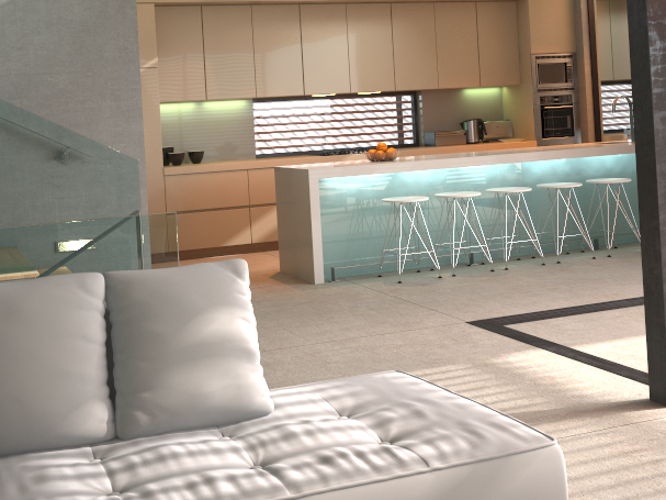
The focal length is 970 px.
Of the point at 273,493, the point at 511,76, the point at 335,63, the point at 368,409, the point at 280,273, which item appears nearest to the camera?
the point at 273,493

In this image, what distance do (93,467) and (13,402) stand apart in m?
0.30

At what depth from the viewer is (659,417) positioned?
419cm

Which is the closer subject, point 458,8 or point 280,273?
point 280,273

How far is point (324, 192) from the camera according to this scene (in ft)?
25.7

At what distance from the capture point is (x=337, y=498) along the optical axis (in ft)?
8.22

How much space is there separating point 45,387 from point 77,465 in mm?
248

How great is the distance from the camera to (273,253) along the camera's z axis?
9544 millimetres

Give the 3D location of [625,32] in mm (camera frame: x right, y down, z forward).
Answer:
(3454, -2556, 11388)

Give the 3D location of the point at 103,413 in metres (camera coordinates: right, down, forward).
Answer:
(-0.68, 0.48, 2.92)

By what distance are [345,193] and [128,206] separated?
8.35ft

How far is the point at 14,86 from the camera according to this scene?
261 inches

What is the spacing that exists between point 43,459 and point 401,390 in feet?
3.80

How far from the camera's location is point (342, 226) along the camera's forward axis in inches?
312

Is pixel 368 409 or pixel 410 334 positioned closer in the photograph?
pixel 368 409

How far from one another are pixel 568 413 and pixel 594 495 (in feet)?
2.87

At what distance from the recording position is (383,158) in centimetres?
809

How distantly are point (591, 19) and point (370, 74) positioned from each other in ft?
8.71

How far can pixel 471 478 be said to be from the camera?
265cm

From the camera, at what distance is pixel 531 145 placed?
1074 cm

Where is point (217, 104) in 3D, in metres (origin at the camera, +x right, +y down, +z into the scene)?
(-1.20, -1.50, 9.95)

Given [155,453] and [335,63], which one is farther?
[335,63]

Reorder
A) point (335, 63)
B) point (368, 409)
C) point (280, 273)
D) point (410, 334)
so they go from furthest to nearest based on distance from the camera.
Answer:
point (335, 63) → point (280, 273) → point (410, 334) → point (368, 409)
